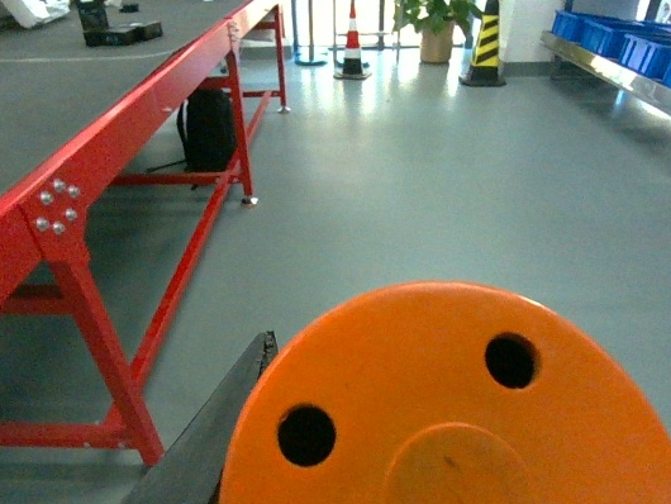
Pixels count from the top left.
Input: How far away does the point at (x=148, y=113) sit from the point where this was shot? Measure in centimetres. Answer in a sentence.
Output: The distance between the camera and the point at (x=148, y=113) comes out to 112.0 centimeters.
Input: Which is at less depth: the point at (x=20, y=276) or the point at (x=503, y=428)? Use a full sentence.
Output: Between the point at (x=20, y=276) and the point at (x=503, y=428), the lens is nearest to the point at (x=503, y=428).
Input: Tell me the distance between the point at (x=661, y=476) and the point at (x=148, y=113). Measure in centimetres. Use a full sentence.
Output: As the crow flies, the point at (x=661, y=476) to the point at (x=148, y=113) is 119.7 centimeters.
